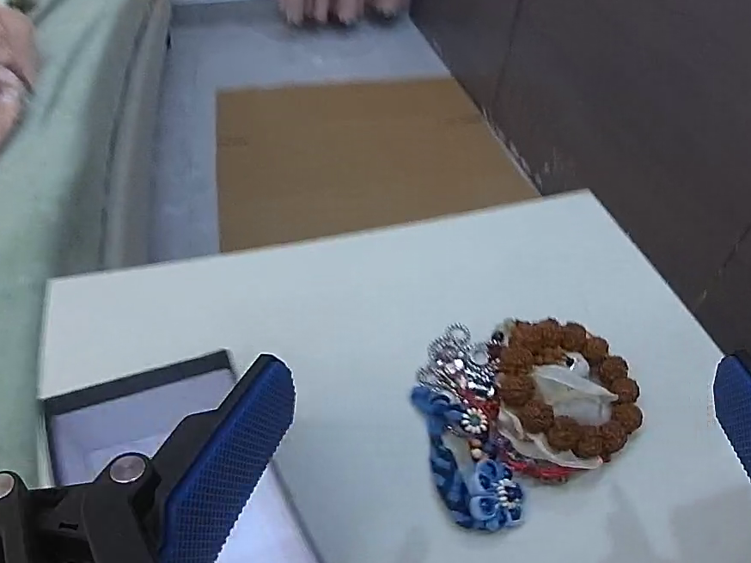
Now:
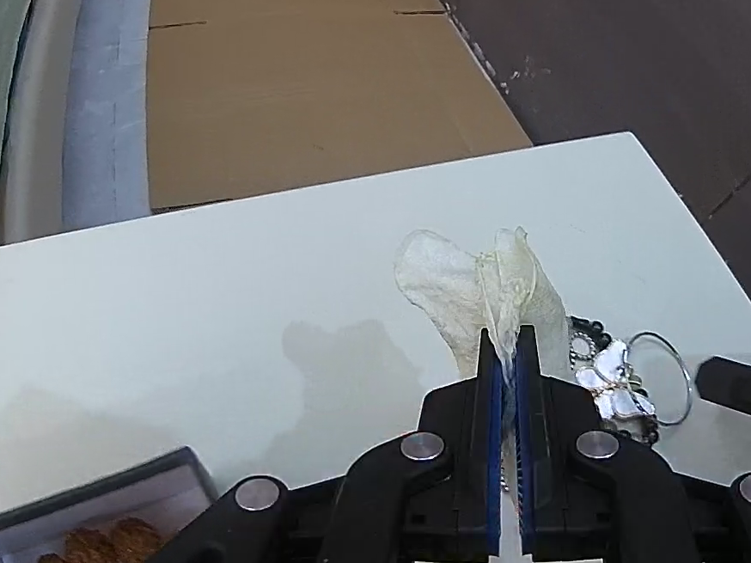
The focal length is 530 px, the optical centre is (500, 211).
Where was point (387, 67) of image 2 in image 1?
[431, 171]
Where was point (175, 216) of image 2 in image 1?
[240, 255]
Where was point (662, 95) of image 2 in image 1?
[666, 169]
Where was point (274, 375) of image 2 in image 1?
[297, 348]
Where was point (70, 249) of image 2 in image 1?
[168, 273]
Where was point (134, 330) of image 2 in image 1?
[208, 319]
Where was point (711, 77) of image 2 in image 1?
[704, 145]
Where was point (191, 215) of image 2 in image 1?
[250, 254]
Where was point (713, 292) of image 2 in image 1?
[649, 306]
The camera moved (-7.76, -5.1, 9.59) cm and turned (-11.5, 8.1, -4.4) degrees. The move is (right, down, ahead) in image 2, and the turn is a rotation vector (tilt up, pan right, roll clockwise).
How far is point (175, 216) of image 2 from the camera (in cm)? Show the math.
Match in image 1: (240, 255)
Lens distortion: too large to triangulate
Estimated depth ≈ 20.5 cm
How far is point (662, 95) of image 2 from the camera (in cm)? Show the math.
Match in image 1: (666, 169)
Lens distortion: too large to triangulate
Estimated depth ≈ 76.3 cm
